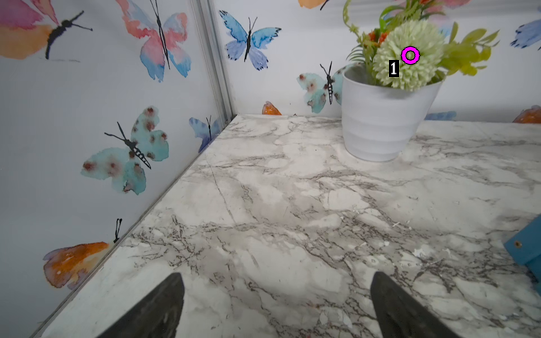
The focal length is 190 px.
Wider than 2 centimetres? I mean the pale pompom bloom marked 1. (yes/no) yes
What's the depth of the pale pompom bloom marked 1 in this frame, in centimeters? 19.2 centimetres
